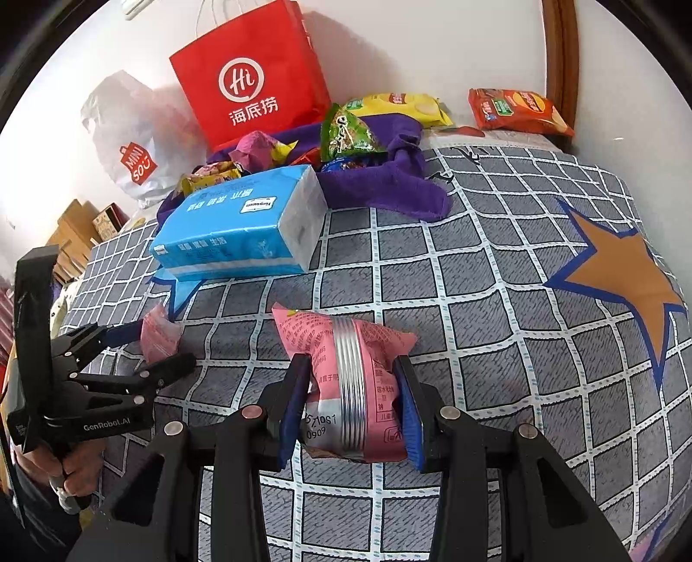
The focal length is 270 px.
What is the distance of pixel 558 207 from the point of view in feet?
0.633

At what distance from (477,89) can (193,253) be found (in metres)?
0.518

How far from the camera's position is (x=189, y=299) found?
22.0 centimetres

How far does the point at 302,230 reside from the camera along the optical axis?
19.4cm

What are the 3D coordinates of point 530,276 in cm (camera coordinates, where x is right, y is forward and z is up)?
(12.6, 15.7, 1.3)

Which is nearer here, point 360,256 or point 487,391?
point 487,391

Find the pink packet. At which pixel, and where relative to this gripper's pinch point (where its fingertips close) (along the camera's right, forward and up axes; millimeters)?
(346, 372), offset (-3, -37, 9)

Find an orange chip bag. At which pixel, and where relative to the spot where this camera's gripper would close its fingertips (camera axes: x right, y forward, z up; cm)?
(519, 110), offset (28.5, 17.5, 34.9)

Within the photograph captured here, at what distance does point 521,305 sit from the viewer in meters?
0.144

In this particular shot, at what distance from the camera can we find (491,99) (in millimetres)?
322

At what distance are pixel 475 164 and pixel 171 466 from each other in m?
0.340

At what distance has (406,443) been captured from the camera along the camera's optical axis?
0.078 metres

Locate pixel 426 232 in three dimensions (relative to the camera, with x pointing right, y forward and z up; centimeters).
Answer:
(6.1, 20.6, 5.0)

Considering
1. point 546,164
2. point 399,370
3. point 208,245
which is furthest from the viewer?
point 546,164

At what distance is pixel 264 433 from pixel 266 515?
0.090m

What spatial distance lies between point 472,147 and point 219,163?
0.346 m

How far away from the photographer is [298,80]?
11.97 inches

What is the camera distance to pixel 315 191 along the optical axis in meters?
0.216

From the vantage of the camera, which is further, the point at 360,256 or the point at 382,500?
the point at 360,256
